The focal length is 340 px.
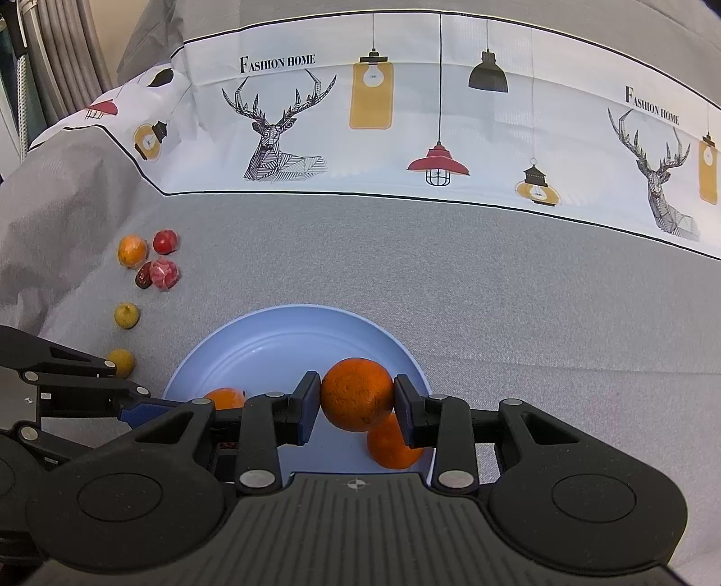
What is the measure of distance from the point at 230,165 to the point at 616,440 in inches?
22.97

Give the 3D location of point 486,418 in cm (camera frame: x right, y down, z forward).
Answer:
(3.7, 3.4, 8.7)

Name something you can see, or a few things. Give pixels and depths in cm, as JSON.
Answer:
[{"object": "orange", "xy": [132, 251], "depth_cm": 33.0}]

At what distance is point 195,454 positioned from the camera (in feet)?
0.21

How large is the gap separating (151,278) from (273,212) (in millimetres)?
165

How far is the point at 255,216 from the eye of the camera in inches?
15.27

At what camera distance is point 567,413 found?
0.21m

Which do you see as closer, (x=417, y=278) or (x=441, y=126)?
(x=417, y=278)

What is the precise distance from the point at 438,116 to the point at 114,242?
0.49 meters

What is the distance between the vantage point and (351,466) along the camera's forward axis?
0.20m

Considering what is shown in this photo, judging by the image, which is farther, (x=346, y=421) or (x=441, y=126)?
(x=441, y=126)

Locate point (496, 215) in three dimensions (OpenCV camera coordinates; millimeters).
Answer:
(161, -100, 360)

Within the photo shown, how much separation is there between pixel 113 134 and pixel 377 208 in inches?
15.75

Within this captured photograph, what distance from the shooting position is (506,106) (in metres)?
0.38

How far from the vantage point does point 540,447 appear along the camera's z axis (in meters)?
0.06

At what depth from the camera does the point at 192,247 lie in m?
0.36

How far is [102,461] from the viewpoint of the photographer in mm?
48

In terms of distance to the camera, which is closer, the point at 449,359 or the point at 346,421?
the point at 346,421
